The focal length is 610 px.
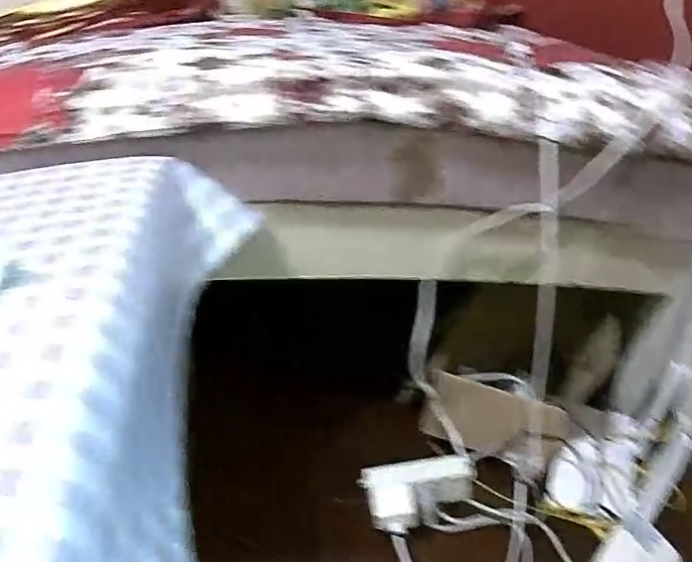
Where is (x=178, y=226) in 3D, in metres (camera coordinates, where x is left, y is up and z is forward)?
(0.144, 0.051, 0.521)

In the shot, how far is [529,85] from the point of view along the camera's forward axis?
0.643 meters

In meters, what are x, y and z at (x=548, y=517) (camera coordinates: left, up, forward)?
(-0.274, -0.300, 0.734)

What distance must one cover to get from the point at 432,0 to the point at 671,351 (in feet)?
2.896

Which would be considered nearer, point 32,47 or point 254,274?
point 254,274

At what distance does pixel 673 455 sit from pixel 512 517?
0.752ft

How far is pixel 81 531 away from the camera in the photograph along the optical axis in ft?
0.646

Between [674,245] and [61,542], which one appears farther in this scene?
[674,245]

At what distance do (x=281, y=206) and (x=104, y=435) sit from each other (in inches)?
17.26

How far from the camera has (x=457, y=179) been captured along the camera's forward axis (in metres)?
0.670

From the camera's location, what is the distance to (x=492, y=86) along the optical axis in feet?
2.070

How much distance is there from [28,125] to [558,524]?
793 millimetres

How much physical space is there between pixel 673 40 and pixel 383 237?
561 mm

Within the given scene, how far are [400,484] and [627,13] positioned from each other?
0.842 meters

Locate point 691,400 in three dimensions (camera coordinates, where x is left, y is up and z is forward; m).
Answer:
(-0.535, -0.152, 0.823)

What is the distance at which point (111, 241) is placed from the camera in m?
0.387

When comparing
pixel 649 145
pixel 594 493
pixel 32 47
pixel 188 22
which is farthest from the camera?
pixel 188 22

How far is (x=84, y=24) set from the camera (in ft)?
3.608

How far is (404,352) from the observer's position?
3.396ft

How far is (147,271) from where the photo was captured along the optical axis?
1.278 feet

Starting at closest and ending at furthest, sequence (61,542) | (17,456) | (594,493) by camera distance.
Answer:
(61,542) → (17,456) → (594,493)

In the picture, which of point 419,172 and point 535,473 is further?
point 535,473

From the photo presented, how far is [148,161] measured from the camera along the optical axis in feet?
1.797
